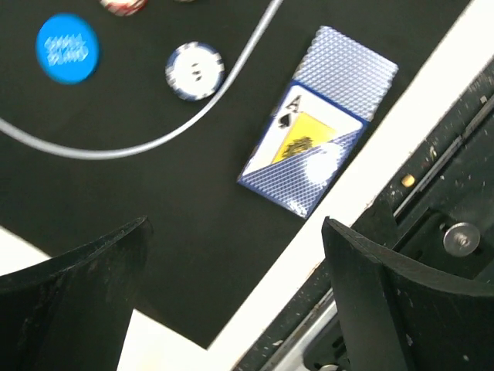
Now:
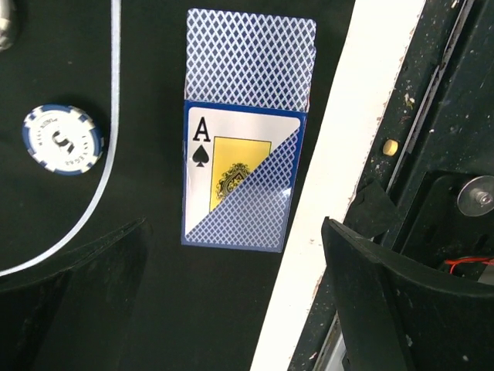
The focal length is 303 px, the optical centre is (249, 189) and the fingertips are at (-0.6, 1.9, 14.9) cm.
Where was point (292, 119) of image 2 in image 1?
[357, 122]
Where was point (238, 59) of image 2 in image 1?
[338, 68]
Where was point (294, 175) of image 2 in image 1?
[341, 162]
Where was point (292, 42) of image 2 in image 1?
[376, 71]
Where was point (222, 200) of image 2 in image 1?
[283, 159]
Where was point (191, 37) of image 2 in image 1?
[315, 42]
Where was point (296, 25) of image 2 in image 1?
[384, 63]
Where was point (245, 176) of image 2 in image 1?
[307, 148]
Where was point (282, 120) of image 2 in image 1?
[351, 119]
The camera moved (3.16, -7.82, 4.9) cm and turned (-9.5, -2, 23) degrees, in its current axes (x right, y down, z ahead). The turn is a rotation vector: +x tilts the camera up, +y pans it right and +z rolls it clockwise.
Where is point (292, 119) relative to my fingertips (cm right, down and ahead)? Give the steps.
In image 1: (357, 122)
Lens distortion: small
Corrected for the turn = (357, 122) rotated by (9.5, 2, -23) degrees = (328, 24)
Shift in y = 24 - 119 = -95 px
Pixels from centre = 24 - 189 = -165 px
Depth = (focal length * move down - pixels from centre * move ahead) / shift = (303 * (-7.82) - (-165) * 4.9) / (-95) = (-2369.46 - (-808.5)) / (-95) = -1560.96 / (-95) = 16.4 cm
Right of the camera = (x - centre x) * depth / focal length = (292 - 249) * 16.4 / 303 = 2.3 cm
Down from the camera = (y - centre y) * depth / focal length = (119 - 189) * 16.4 / 303 = -3.8 cm
From the fingertips = (right, down, depth) - fingertips = (2.3, -3.8, 16.4) - (-0.6, 1.9, 14.9) = (2.9, -5.7, 1.5) cm
Is that point where the fingertips would close? no
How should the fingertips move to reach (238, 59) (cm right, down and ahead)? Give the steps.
In image 1: (338, 68)
Lens distortion: small
Corrected for the turn = (338, 68) rotated by (9.5, 2, -23) degrees = (287, -26)
Shift in y = -26 - 59 = -85 px
Pixels from centre = -26 - 189 = -215 px
Depth = (focal length * move down - pixels from centre * move ahead) / shift = (303 * (-7.82) - (-215) * 4.9) / (-85) = (-2369.46 - (-1053.5)) / (-85) = -1315.96 / (-85) = 15.5 cm
Right of the camera = (x - centre x) * depth / focal length = (238 - 249) * 15.5 / 303 = -0.6 cm
Down from the camera = (y - centre y) * depth / focal length = (59 - 189) * 15.5 / 303 = -6.7 cm
From the fingertips = (right, down, depth) - fingertips = (-0.6, -6.7, 15.5) - (-0.6, 1.9, 14.9) = (0.0, -8.6, 0.6) cm
Is that point where the fingertips would close? no
